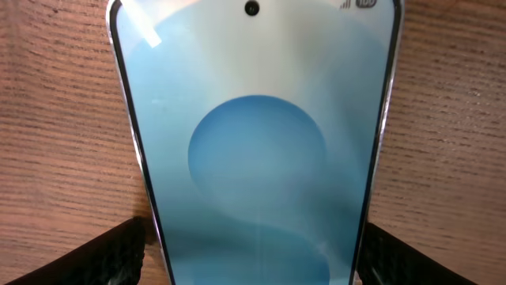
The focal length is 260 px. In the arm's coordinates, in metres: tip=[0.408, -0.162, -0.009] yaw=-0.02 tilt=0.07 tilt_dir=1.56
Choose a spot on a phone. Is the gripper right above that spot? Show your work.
Phone: at (257, 150)
Where the gripper would land: (250, 234)
Error right in the image ≈ 0.002 m
Error up in the image ≈ 0.036 m
Image right, in the arm's axes = (cos(yaw), sin(yaw)) = (cos(-0.02), sin(-0.02)) = (1.000, -0.020)
Image up, in the arm's axes = (-sin(yaw), cos(yaw)) = (0.020, 1.000)
Move = error right × image right + error up × image up = 0.002 × (1.000, -0.020) + 0.036 × (0.020, 1.000) = (0.003, 0.036) m
Target = tip + move = (0.408, -0.162) + (0.003, 0.036) = (0.411, -0.126) m
Distance to move = √(0.003² + 0.036²) = 0.036 m
Lined up (within 0.02 m)? 0.036 ≥ 0.02, so no
